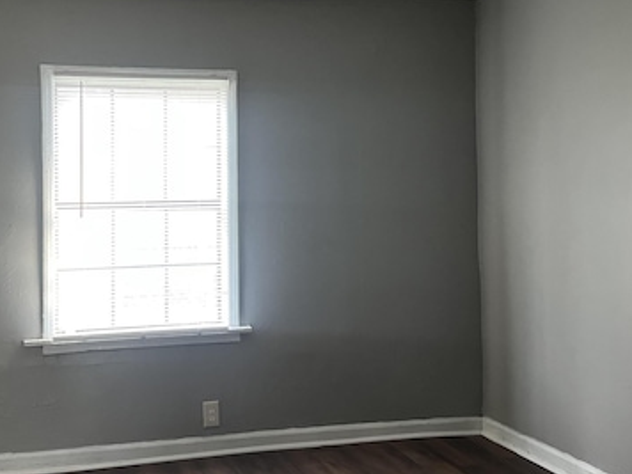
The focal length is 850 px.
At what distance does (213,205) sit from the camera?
431 cm

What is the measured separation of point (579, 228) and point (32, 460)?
9.06ft

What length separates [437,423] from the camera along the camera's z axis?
187 inches

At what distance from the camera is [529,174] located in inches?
170

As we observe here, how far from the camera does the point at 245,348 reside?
4.39 m

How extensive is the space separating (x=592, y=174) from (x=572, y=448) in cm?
126

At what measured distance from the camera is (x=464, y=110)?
4740 millimetres

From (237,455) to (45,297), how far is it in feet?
4.09

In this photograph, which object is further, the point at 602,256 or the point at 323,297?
the point at 323,297

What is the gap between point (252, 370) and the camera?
441cm

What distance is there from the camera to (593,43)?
12.5 feet

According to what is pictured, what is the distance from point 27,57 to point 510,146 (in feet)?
8.08

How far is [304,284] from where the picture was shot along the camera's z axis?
14.7ft

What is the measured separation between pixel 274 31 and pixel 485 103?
121 cm

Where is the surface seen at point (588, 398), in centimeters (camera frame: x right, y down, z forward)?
(120, 71, 398)

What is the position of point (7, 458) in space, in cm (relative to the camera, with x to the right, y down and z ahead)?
(-146, 105, 399)

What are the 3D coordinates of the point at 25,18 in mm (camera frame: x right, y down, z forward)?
(-1391, -1046, 3924)

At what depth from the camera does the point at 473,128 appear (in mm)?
4756

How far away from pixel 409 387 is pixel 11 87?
2.58 m
